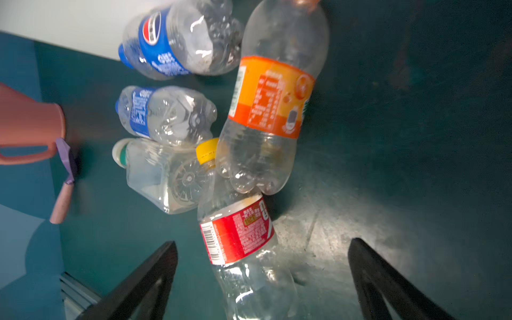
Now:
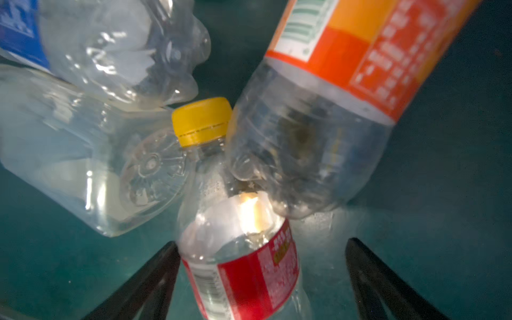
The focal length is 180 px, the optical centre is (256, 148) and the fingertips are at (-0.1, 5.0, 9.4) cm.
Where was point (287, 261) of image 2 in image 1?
[255, 227]
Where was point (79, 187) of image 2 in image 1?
[158, 192]
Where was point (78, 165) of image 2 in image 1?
[157, 180]
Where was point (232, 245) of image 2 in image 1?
[219, 211]
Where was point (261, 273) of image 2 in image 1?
[235, 228]
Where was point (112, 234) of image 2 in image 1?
[170, 216]
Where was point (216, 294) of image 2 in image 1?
[213, 241]
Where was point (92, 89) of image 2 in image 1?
[164, 142]
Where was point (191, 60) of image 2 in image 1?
[205, 121]
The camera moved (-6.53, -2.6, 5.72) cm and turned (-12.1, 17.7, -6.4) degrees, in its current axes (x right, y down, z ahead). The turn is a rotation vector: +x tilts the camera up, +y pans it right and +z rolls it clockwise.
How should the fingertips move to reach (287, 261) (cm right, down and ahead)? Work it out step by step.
In image 1: (255, 227)
Lens distortion: small
Without the rotation = (255, 227) rotated by (12.1, -17.7, 6.4) degrees = (193, 184)
Disparity in x = 193 - 287 = -94 px
Pixels from centre = 193 - 256 = -63 px
Depth = (focal length * move right - pixels from centre * move ahead) / disparity = (180 * (-6.53) - (-63) * 5.72) / (-94) = (-1175.4 - (-360.36)) / (-94) = -815.04 / (-94) = 8.7 cm
Right of the camera: about 1.5 cm
Down from the camera: about 5.1 cm
Offset = (right, down, depth) - fingertips = (1.5, 5.1, 8.7) - (-0.1, 5.0, 9.4) = (1.6, 0.1, -0.7) cm
Would the fingertips close on that exact spot? yes
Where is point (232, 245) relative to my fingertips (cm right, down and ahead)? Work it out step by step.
In image 1: (219, 211)
Lens distortion: small
Without the rotation = (219, 211) rotated by (12.1, -17.7, 6.4) degrees = (153, 168)
Disparity in x = 153 - 232 = -79 px
Pixels from centre = 153 - 256 = -103 px
Depth = (focal length * move right - pixels from centre * move ahead) / disparity = (180 * (-6.53) - (-103) * 5.72) / (-79) = (-1175.4 - (-589.16)) / (-79) = -586.24 / (-79) = 7.4 cm
Right of the camera: about -1.0 cm
Down from the camera: about 3.8 cm
Offset = (right, down, depth) - fingertips = (-1.0, 3.8, 7.4) - (-0.1, 5.0, 9.4) = (-0.9, -1.2, -2.0) cm
Would the fingertips close on that exact spot? no
